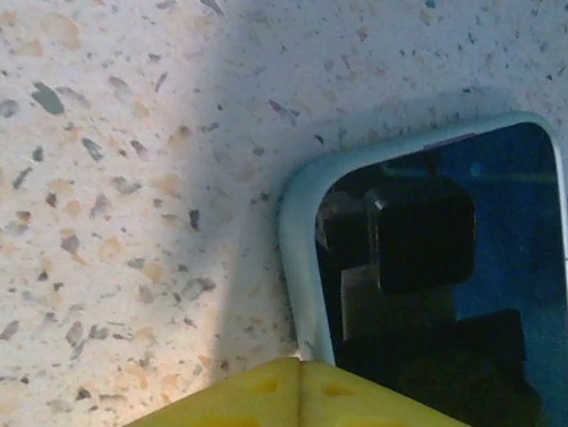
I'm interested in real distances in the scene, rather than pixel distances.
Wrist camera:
the spot at column 469, row 272 distance from the spot at column 486, row 344 - 18 millimetres
the spot at column 140, row 73 → the spot at column 122, row 139 length - 11 millimetres
the spot at column 486, row 344 distance from lens - 118 millimetres
